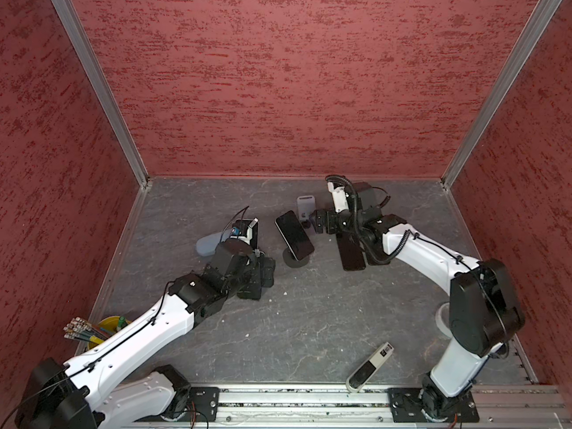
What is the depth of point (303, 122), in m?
1.054
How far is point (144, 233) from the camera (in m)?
1.074
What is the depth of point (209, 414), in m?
0.740
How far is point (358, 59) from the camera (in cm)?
89.9
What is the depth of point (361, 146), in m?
1.141
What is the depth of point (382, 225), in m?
0.669
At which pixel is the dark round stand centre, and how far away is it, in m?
(290, 260), 0.971 m
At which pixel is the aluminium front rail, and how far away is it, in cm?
(159, 406), 61.3 cm
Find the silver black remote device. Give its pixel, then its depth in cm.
(357, 382), 74.1 cm
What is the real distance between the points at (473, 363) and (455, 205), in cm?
81.2
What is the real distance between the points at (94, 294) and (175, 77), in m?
0.702
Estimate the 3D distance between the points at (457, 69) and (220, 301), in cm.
91.9
